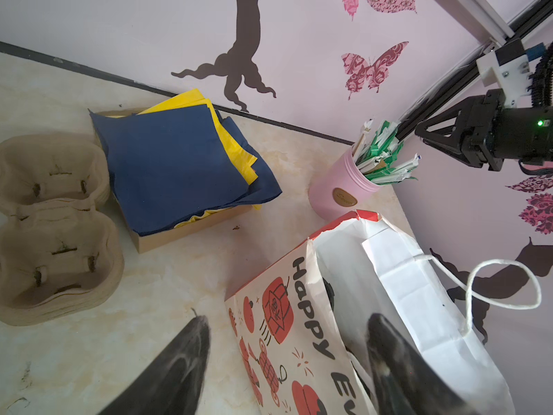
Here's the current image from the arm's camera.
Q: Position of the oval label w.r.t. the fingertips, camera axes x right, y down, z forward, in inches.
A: [4.9, -2.0, 15.9]
